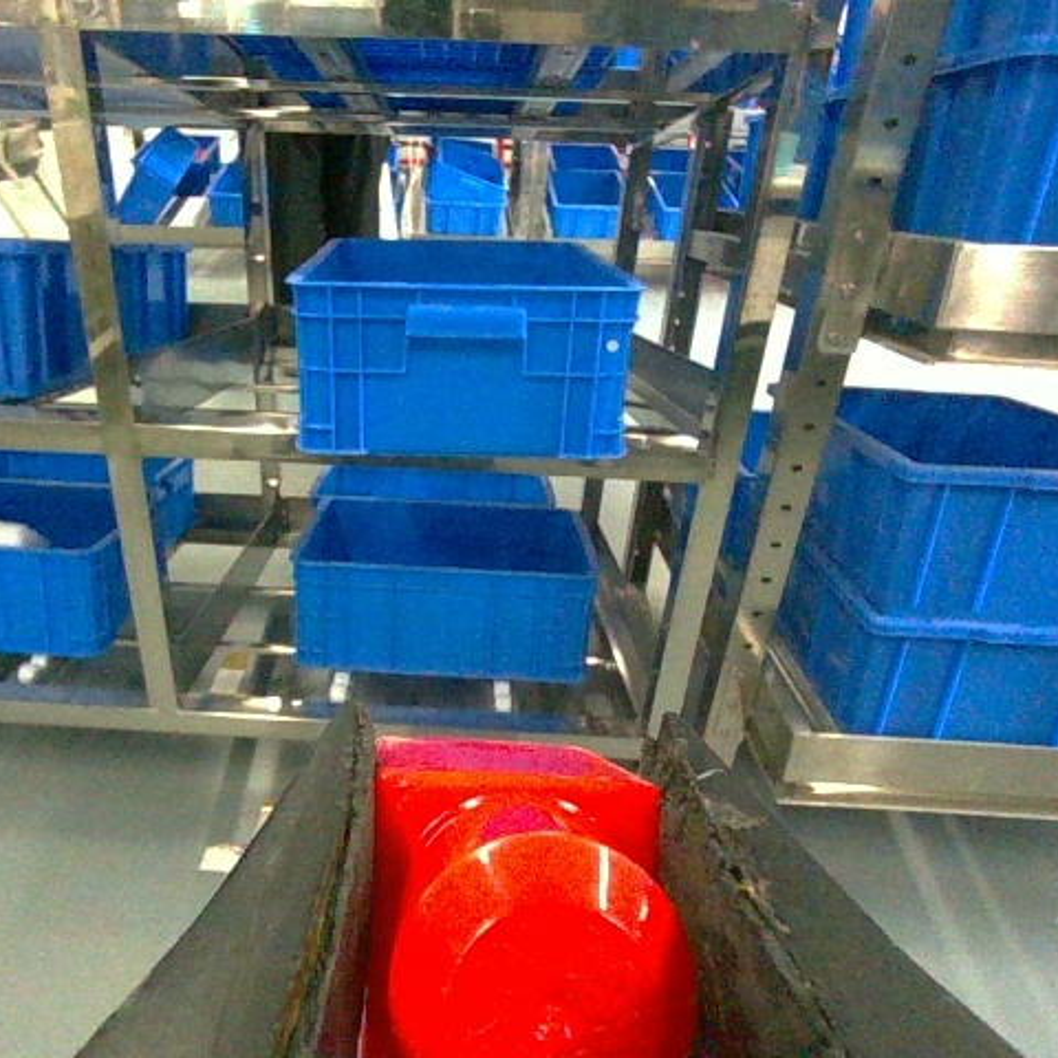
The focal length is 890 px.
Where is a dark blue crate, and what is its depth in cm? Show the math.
Location: (417, 589)
Edges: (297, 582), (594, 596)
Size in the image = sqrt((594 - 297)^2 + (596 - 582)^2) = 297 px
Real size ≈ 40.5 cm
Depth = focal length * real size / size in the image = 890 * 40.5 / 297 = 121.4 cm
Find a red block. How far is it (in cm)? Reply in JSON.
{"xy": [525, 926], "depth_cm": 6.9}
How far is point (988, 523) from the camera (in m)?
0.914
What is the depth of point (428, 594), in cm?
121.2
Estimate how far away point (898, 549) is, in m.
0.944
